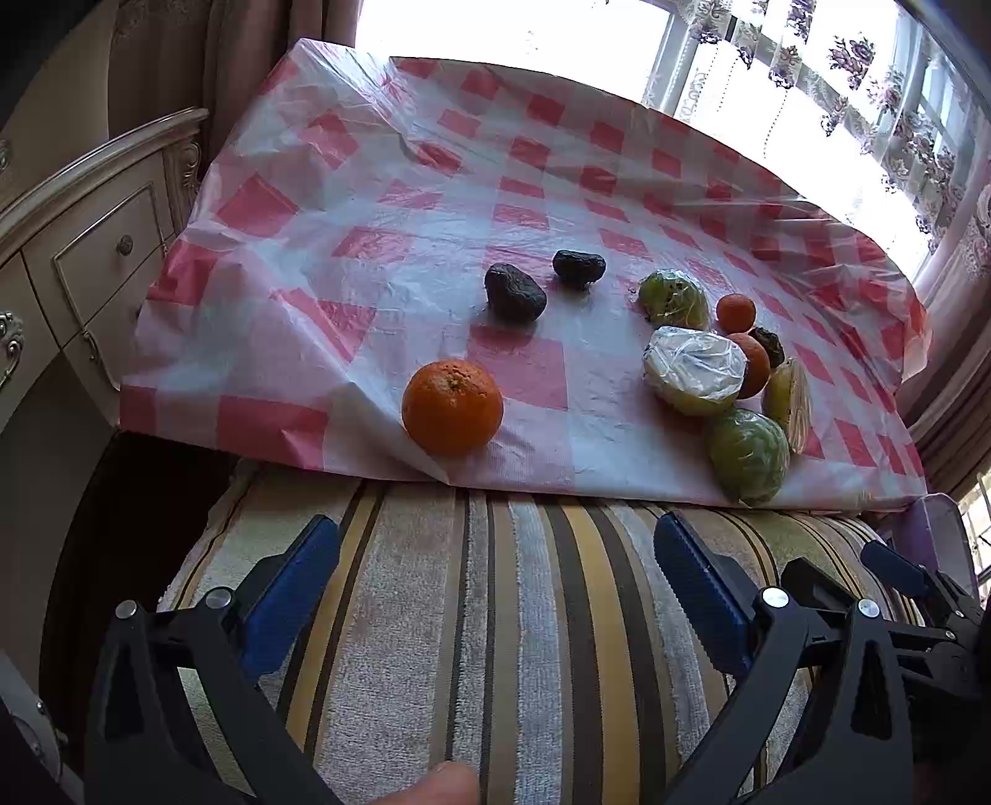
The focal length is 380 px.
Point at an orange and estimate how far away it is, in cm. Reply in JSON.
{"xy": [452, 400], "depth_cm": 14.4}
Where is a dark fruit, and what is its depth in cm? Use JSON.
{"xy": [518, 300], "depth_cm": 21.3}
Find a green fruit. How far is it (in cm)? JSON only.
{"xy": [744, 443], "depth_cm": 16.8}
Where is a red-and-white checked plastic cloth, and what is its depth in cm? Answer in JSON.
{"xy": [356, 210], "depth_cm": 29.6}
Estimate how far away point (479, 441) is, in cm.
15.2
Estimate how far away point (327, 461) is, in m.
0.136
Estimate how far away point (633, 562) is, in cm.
13.0
